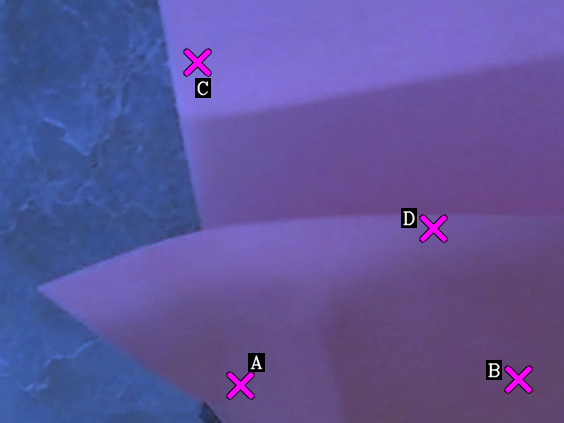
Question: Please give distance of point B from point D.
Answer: It's about 1.8 centimetres.

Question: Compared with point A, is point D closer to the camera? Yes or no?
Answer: Yes.

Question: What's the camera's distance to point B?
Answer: The depth is 7.6 centimetres.

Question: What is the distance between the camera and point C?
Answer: 10.1 centimetres, roughly.

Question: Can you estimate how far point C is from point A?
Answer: Around 4.3 centimetres, point to point.

